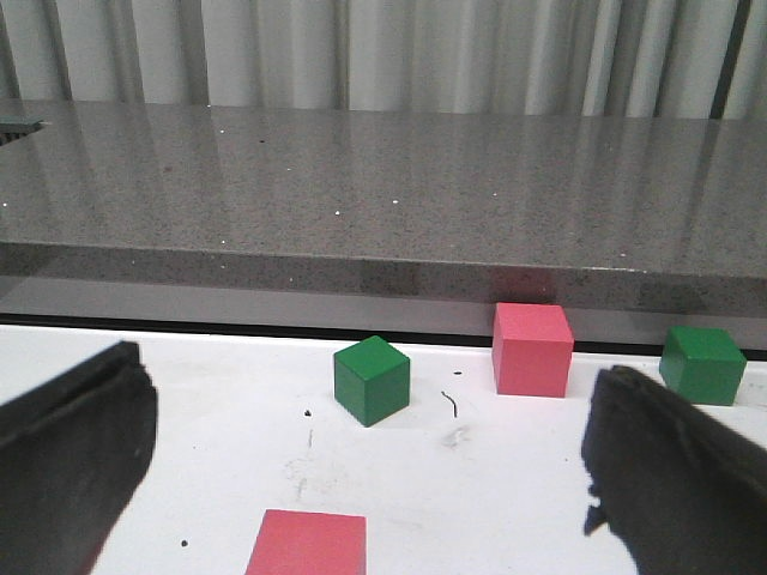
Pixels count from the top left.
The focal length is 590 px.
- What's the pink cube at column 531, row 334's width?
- around 3 inches
